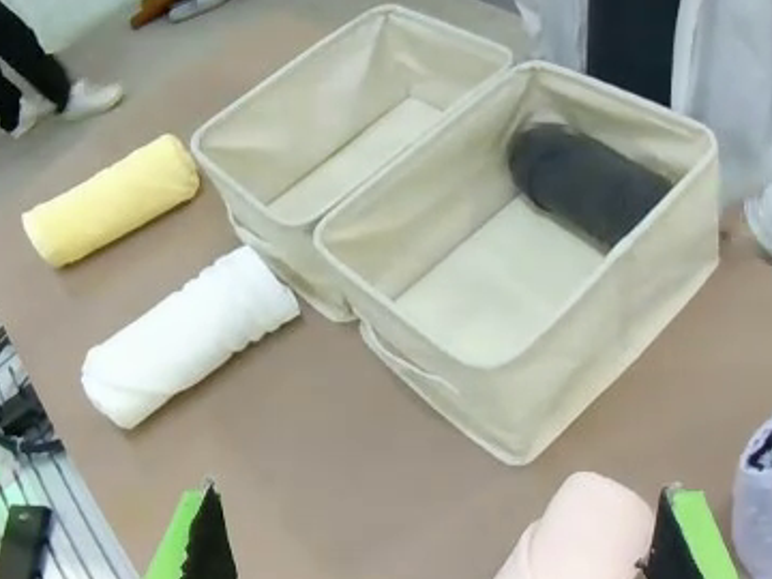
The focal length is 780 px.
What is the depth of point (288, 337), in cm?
75.3
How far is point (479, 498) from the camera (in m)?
0.60
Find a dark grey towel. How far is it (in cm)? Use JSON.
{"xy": [599, 191], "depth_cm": 66.9}
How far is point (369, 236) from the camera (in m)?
0.67
